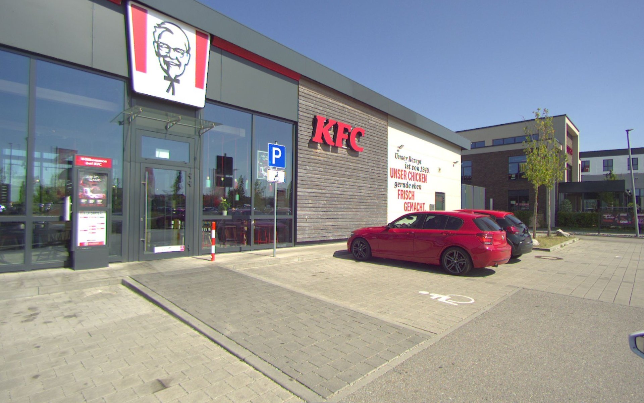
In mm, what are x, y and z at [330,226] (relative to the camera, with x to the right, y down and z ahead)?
(211, 827, 12414)

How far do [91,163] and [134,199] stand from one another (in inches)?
48.1

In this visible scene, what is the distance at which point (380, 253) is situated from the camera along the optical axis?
29.1 feet

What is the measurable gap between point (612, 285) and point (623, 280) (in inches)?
28.5

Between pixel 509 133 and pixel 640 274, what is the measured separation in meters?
28.2

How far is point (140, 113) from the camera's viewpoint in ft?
25.7

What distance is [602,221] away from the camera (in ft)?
82.1

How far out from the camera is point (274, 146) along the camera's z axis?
903 cm

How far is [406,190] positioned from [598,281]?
399 inches

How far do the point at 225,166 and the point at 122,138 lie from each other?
3603 mm

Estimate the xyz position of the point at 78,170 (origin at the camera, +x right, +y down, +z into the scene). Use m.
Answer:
(-5.00, -0.66, 6.72)

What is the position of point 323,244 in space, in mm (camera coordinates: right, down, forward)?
(-24, 1320, 11071)

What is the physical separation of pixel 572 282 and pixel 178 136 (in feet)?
31.3

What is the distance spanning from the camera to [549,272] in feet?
25.4

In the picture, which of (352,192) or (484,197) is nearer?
(352,192)

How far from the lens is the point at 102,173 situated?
6990 mm

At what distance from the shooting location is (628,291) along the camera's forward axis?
6.11 metres

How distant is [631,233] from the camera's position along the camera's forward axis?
18.9 meters

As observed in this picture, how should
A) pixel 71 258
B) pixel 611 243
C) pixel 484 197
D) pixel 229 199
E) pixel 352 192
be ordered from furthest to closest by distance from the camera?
pixel 229 199, pixel 484 197, pixel 611 243, pixel 352 192, pixel 71 258

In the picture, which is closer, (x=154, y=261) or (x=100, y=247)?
(x=100, y=247)

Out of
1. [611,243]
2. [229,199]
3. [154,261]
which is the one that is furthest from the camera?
[229,199]

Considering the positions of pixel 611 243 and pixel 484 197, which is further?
pixel 484 197

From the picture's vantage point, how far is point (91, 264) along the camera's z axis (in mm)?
6728
